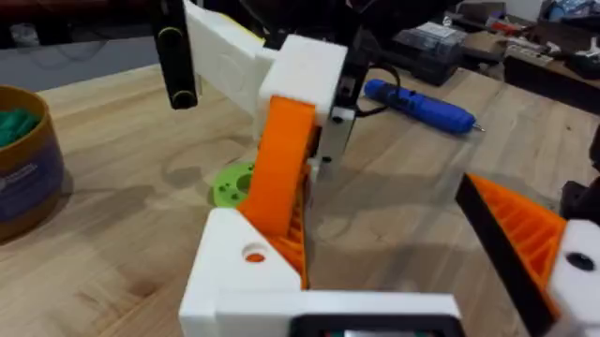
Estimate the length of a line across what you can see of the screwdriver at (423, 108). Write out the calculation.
Actual size ≈ 4.1 cm
Edge pixels: (420, 119), (428, 97)
Size in the image = √((428 - 420)² + (119 - 97)²) = 23 px
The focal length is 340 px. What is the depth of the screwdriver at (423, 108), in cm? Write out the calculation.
Distance = focal length × actual size / size in the image = 340 × 4.1 / 23 = 60.6 cm
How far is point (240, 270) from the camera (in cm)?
10.8
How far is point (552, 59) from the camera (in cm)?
146.6
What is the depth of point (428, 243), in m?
0.388
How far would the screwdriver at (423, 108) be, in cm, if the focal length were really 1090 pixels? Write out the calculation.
Distance = focal length × actual size / size in the image = 1090 × 4.1 / 23 = 194.3 cm
